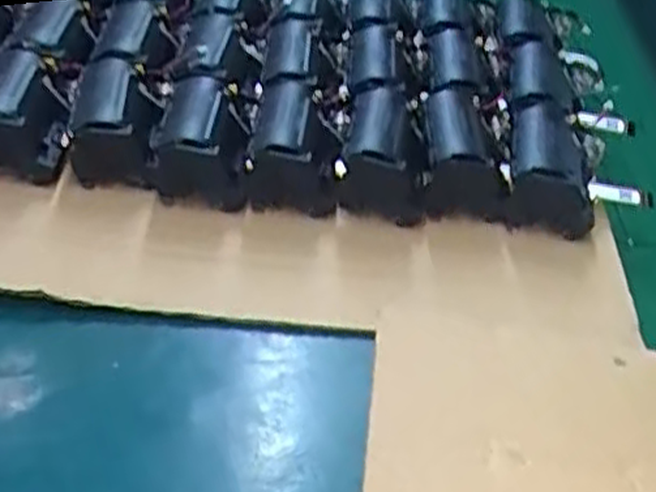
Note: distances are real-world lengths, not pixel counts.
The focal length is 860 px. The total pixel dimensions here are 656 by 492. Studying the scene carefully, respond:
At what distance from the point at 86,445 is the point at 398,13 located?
1.066ft

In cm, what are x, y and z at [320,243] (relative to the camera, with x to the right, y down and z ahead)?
(-0.4, -0.1, 43.2)

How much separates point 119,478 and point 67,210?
0.488 ft

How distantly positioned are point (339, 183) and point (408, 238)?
0.045 meters

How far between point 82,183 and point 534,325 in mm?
233

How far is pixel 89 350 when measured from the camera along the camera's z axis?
15.18 inches

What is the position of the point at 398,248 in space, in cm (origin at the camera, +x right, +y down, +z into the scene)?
(3.6, 0.1, 43.6)

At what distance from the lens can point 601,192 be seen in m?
0.457

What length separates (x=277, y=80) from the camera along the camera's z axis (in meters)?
0.460

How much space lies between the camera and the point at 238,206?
0.430 m

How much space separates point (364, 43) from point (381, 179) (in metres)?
0.108

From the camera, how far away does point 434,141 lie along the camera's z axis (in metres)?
0.441

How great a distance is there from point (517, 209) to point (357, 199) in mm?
83

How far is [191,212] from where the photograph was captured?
0.434 meters

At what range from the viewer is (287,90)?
1.488 ft

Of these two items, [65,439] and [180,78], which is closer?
[65,439]

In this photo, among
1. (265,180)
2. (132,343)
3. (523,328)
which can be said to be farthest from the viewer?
(265,180)

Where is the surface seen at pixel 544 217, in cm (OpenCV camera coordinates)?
(11.1, -1.5, 44.3)

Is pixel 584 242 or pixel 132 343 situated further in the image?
pixel 584 242

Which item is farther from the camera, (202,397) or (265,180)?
(265,180)

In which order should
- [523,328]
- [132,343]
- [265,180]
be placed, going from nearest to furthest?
[523,328], [132,343], [265,180]

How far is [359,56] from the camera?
49.4cm

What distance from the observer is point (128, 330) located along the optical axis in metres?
0.398
